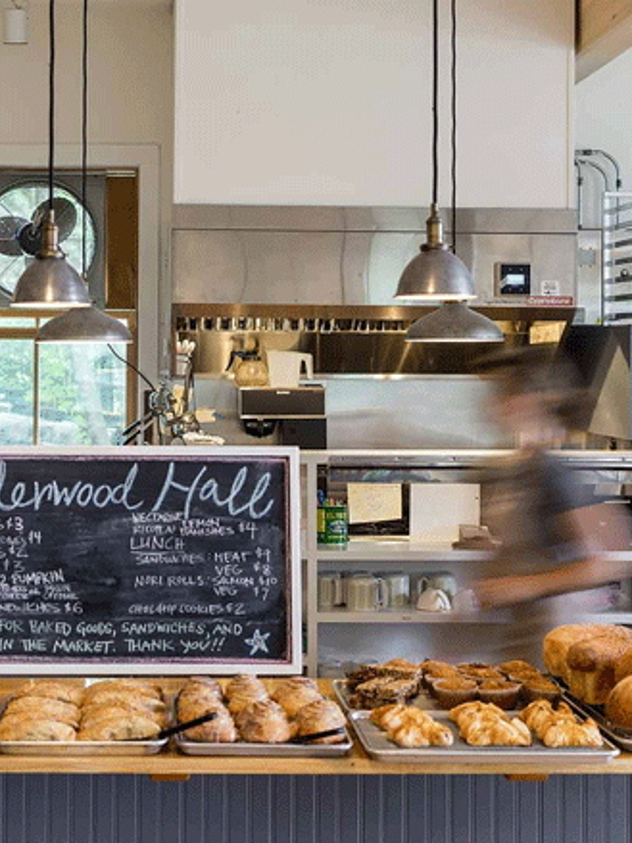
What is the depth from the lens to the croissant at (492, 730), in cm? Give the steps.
Opposite edges: (460, 732), (531, 732)
Real span across the line of sight: about 12.7 cm
Span in the image = 531 - 460 = 71 px
Focal length: about 1390 px
Distance = focal length * real span / span in the image = 1390 * 12.7 / 71 = 248.6 cm
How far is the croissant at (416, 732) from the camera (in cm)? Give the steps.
Opposite edges: (386, 734), (452, 732)
Real span across the line of sight: about 11.9 cm
Span in the image = sqrt((452 - 386)^2 + (734 - 732)^2) = 66 px
Distance = focal length * real span / span in the image = 1390 * 11.9 / 66 = 250.6 cm
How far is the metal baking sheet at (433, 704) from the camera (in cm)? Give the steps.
Opposite edges: (331, 686), (521, 705)
Real span across the line of sight: about 38.7 cm
Span in the image = sqrt((521 - 331)^2 + (705 - 686)^2) = 191 px
Distance = focal length * real span / span in the image = 1390 * 38.7 / 191 = 281.6 cm
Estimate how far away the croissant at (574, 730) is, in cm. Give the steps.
Opposite edges: (536, 732), (599, 732)
Real span across the line of sight: about 11.2 cm
Span in the image = 599 - 536 = 63 px
Distance = focal length * real span / span in the image = 1390 * 11.2 / 63 = 247.1 cm
